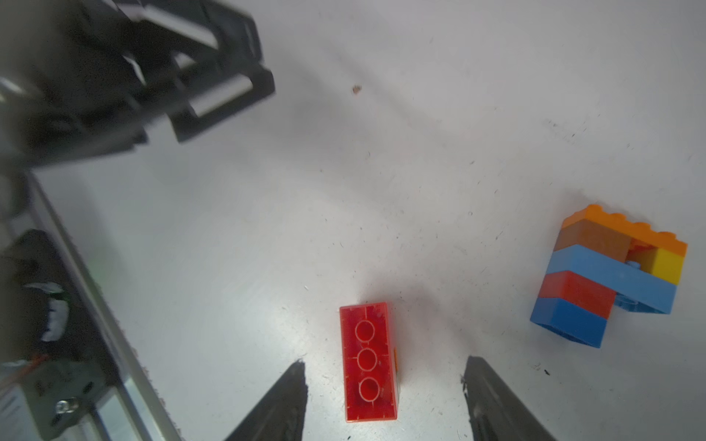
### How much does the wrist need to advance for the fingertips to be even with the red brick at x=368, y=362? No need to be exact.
About 4 centimetres.

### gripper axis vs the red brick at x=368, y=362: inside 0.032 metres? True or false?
False.

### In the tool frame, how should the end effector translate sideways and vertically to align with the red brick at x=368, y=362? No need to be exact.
1 centimetre to the left and 5 centimetres down.

